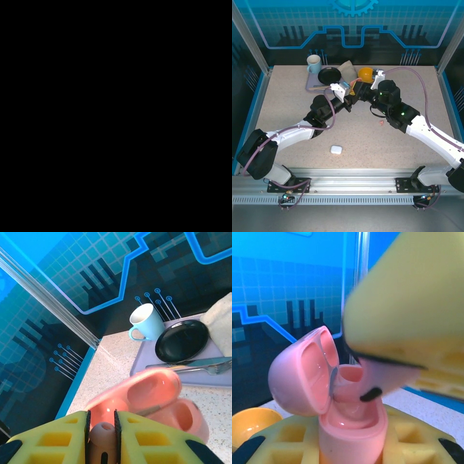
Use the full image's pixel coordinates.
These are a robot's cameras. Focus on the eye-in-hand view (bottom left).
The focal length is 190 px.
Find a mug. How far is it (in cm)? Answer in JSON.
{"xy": [145, 325], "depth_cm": 56.4}
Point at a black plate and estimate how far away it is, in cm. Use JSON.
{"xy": [182, 340], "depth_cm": 53.2}
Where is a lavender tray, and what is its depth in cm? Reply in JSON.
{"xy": [147, 360], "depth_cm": 58.7}
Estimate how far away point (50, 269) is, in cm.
67.0
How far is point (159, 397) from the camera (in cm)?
10.2
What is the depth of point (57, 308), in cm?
80.5
